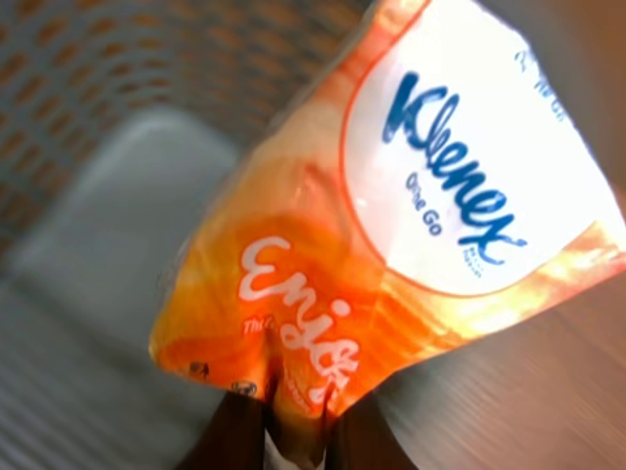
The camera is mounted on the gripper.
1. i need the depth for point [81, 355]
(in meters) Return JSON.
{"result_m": 0.34}
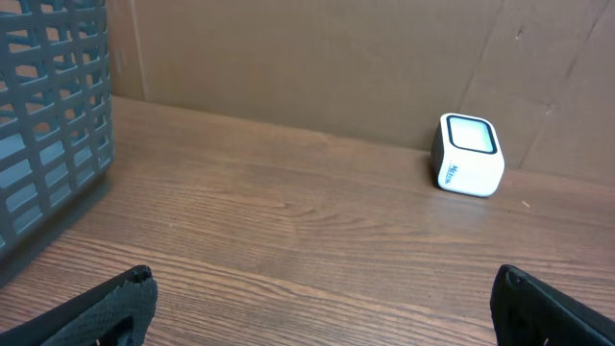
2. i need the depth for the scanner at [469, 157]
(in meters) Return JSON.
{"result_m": 0.46}
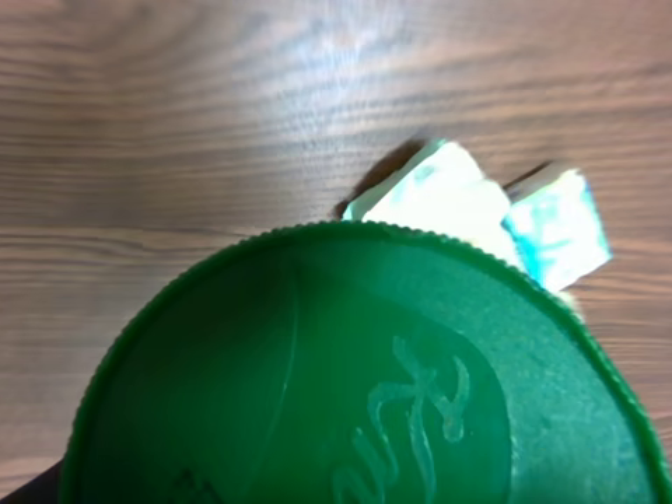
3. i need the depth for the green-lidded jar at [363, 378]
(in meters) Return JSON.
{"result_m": 0.06}
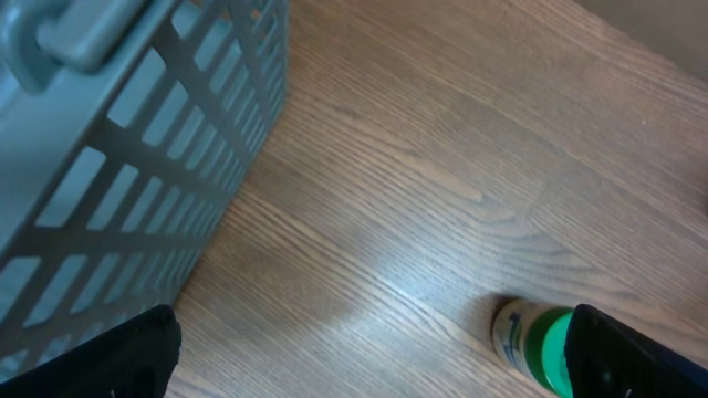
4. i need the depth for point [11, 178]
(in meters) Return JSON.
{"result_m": 0.07}
